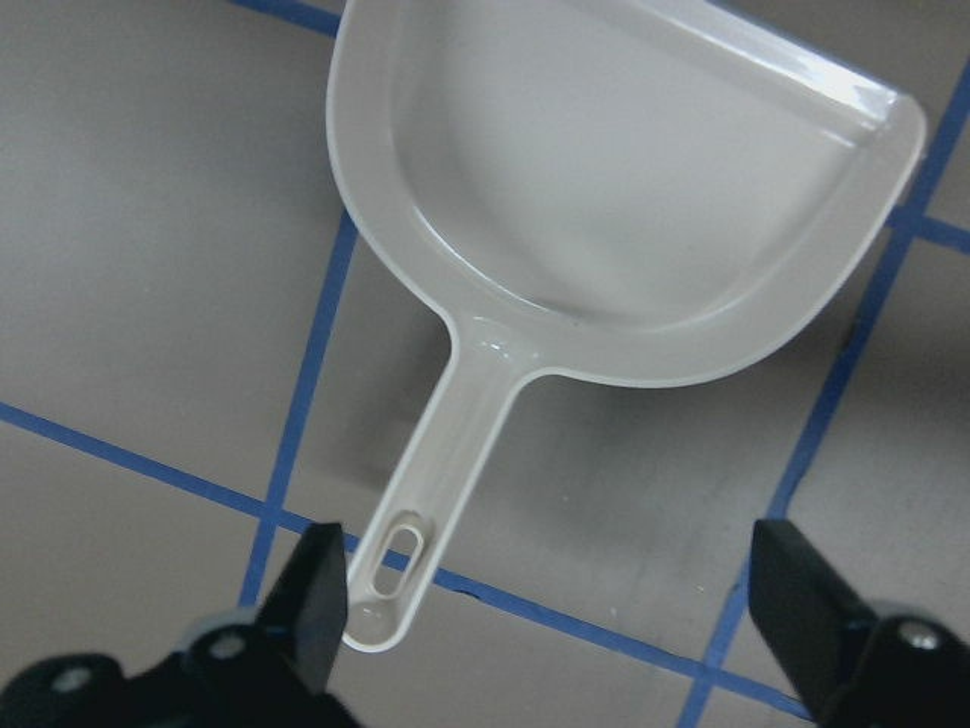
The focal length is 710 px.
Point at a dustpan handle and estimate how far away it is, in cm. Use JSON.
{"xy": [490, 367], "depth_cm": 28.1}
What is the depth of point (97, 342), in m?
0.357
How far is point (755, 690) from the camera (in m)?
0.358
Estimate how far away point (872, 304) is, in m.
0.319
